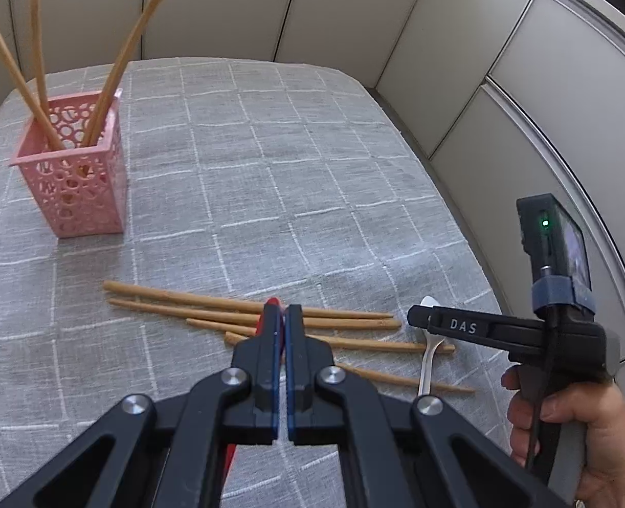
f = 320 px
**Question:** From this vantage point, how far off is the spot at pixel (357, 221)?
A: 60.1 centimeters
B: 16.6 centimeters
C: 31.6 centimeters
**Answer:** C

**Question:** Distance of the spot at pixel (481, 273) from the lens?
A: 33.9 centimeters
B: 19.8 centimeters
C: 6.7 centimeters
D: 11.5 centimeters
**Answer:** A

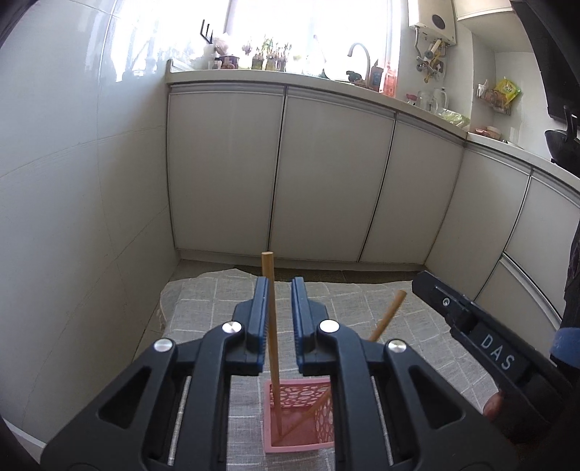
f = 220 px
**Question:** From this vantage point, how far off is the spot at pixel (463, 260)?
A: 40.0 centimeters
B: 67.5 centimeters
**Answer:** B

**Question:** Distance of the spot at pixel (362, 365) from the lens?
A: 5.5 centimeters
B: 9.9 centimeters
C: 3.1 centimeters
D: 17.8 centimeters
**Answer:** A

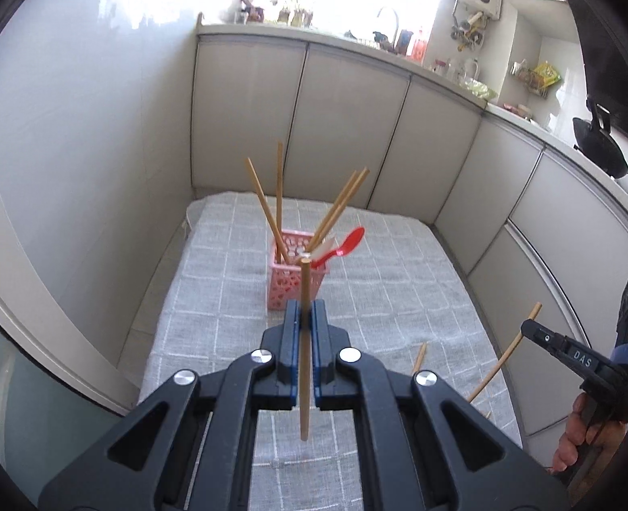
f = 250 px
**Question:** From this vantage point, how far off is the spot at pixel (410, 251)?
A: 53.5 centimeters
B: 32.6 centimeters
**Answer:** A

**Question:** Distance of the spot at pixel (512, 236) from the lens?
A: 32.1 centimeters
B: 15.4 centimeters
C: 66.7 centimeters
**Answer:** C

